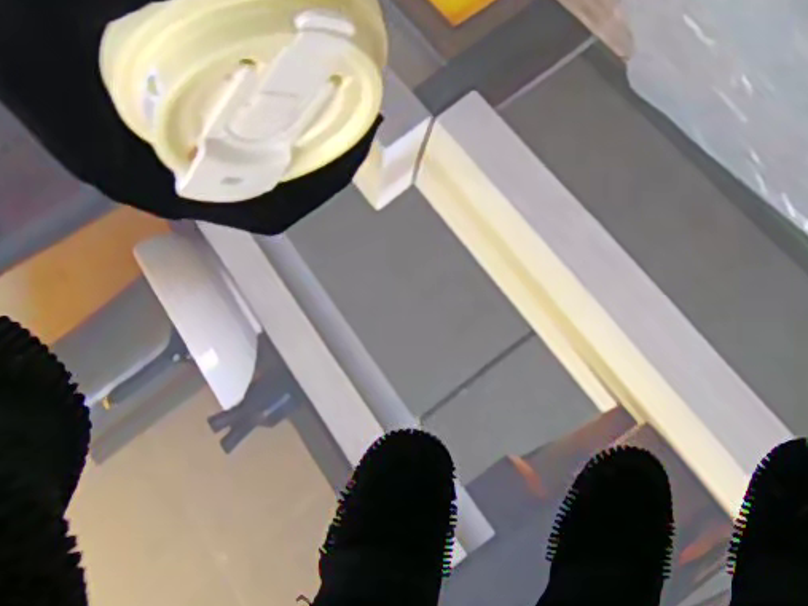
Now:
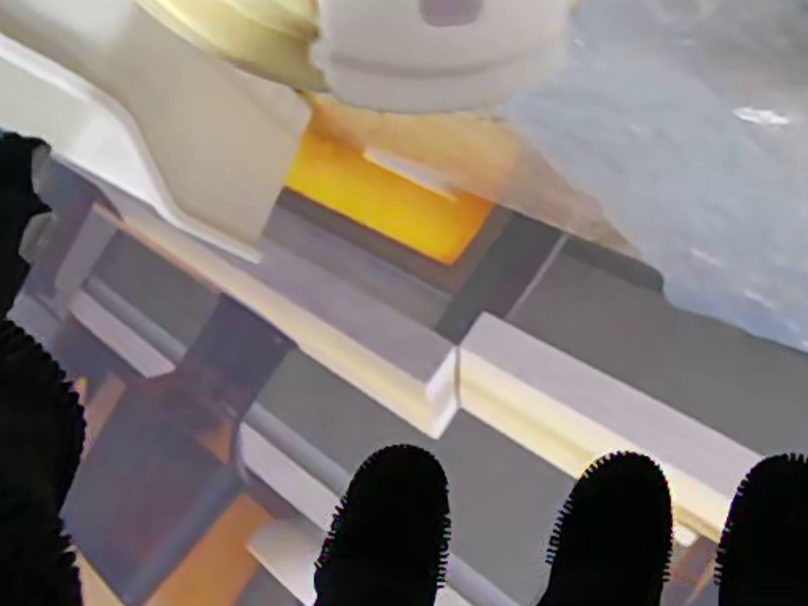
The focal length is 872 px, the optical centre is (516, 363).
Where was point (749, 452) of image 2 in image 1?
[699, 333]
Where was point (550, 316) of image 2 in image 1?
[544, 122]
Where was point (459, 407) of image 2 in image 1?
[413, 184]
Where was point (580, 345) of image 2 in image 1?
[564, 162]
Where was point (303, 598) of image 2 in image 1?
[181, 325]
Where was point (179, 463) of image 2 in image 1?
hidden
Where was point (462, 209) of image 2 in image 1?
out of view
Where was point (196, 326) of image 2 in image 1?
out of view
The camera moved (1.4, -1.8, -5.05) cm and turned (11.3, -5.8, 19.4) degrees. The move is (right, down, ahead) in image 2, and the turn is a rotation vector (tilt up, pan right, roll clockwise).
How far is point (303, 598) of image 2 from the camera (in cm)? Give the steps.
Same point in image 1: (181, 325)
Lens distortion: small
With the camera's turn undone = (181, 325) rotated by (-11.3, 5.8, -19.4) degrees = (306, 592)
Parallax in y = 592 - 598 = -6 px, too small to triangulate
Depth ≈ 62.4 cm
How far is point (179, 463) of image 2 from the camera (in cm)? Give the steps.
Same point in image 1: hidden, so can't triangulate
Depth ≈ 74.0 cm
